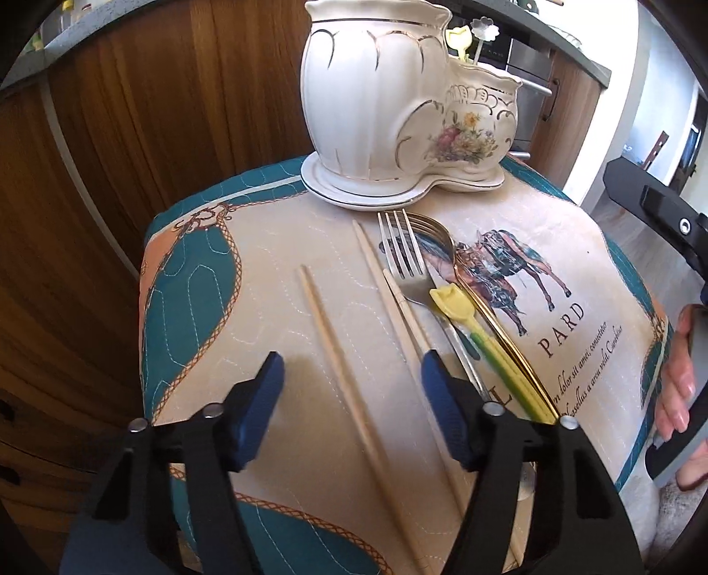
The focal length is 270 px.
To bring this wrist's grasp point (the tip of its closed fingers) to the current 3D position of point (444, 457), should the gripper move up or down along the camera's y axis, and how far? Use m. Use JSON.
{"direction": "down", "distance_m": 0.041}

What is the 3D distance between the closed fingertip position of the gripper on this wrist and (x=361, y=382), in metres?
0.012

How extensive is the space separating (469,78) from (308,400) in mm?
215

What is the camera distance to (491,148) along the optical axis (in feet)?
0.534

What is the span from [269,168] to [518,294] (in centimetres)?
22.9

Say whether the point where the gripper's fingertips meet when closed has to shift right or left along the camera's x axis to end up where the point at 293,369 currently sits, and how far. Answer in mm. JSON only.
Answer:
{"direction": "left", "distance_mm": 28}

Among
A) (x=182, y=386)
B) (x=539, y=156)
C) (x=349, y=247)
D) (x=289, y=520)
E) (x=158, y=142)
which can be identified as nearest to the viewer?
(x=289, y=520)

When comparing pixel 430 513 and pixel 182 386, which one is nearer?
pixel 430 513

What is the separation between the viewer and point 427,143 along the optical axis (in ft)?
0.478

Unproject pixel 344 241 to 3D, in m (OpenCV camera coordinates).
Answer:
(-0.004, -0.032, 0.177)

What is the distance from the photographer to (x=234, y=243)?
0.558 ft

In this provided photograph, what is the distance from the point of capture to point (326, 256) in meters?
0.169

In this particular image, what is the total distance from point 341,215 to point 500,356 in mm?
140

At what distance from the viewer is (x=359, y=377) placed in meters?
0.125

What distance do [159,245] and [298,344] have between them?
14.2cm

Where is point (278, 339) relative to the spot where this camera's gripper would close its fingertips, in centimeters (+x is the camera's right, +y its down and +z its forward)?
(-3.7, -0.9, 0.4)

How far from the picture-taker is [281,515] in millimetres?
83

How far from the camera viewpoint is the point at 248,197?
0.200m

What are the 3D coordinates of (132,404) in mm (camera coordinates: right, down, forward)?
(-360, 189, 313)

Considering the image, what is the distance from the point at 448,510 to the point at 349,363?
0.088m

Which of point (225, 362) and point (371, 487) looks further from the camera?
point (225, 362)

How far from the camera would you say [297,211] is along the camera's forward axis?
7.56 inches

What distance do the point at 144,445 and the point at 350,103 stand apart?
0.547 ft

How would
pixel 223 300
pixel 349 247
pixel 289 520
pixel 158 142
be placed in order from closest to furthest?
pixel 289 520 < pixel 223 300 < pixel 349 247 < pixel 158 142

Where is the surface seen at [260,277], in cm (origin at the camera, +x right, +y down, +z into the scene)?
(-5.4, -0.8, 15.7)

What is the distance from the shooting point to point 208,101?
11.40 inches

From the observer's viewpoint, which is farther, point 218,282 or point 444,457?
point 218,282
